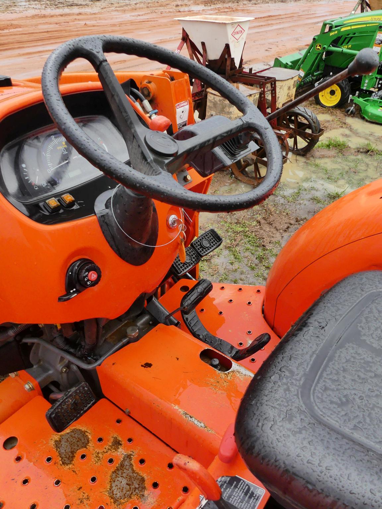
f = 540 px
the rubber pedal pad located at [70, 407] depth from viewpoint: 1.2 m
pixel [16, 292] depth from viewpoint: 1.1 m
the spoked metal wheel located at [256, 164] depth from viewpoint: 2.7 m
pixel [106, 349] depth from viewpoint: 1.2 m
